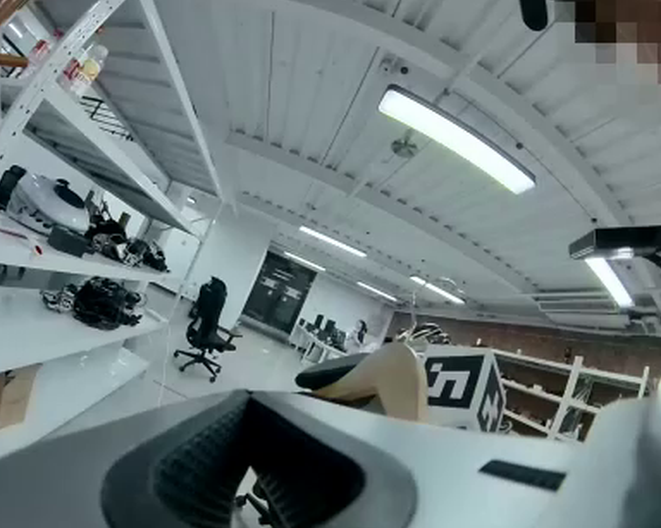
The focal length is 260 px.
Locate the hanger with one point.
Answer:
(398, 380)

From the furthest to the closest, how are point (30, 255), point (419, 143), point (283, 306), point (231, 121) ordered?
1. point (283, 306)
2. point (231, 121)
3. point (419, 143)
4. point (30, 255)

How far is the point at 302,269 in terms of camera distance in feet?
18.258

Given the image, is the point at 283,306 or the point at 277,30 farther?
the point at 283,306

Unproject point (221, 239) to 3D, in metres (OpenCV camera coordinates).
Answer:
(-2.296, -0.533, 5.160)

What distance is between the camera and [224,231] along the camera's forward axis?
5.179 meters

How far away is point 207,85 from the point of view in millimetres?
2098

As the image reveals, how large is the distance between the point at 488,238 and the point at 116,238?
387.9 centimetres

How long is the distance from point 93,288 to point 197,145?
3.482 feet

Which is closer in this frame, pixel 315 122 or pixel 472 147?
pixel 472 147

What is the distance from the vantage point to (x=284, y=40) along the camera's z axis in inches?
60.05

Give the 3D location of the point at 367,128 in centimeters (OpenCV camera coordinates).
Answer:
(37.9, -121.4, 227.0)

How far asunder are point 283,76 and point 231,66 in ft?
1.579

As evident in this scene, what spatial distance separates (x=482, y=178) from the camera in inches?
91.36

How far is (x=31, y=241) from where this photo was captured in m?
0.477

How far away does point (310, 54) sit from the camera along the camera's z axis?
5.298ft

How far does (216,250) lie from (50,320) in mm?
4589

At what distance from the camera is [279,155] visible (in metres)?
2.983
